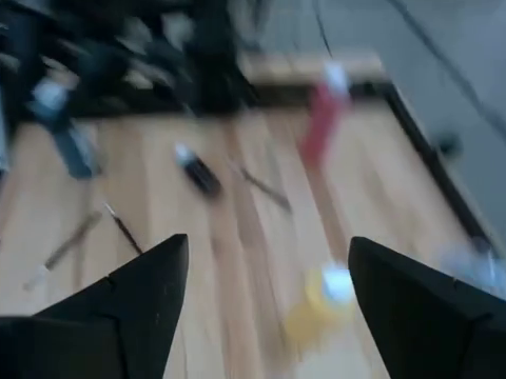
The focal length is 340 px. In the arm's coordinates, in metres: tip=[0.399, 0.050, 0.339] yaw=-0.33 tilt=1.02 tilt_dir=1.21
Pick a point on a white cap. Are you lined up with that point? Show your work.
White cap: at (338, 288)
Where the gripper would land if it went straight down: below the picture
Offset right in the picture ≈ 0.090 m
Offset up in the picture ≈ 0.067 m
Picture right, in the arm's axes = (cos(yaw), sin(yaw)) = (cos(-0.33), sin(-0.33)) = (0.946, -0.324)
Picture up, in the arm's axes = (-sin(yaw), cos(yaw)) = (0.324, 0.946)
Move = offset right × picture right + offset up × picture up = 0.090 × (0.946, -0.324) + 0.067 × (0.324, 0.946) = (0.107, 0.034) m
Target = tip + move = (0.399, 0.050) + (0.107, 0.034) = (0.506, 0.084) m
Distance to move = √(0.107² + 0.034²) = 0.112 m
Lined up (within 0.02 m)? 0.112 ≥ 0.02, so no
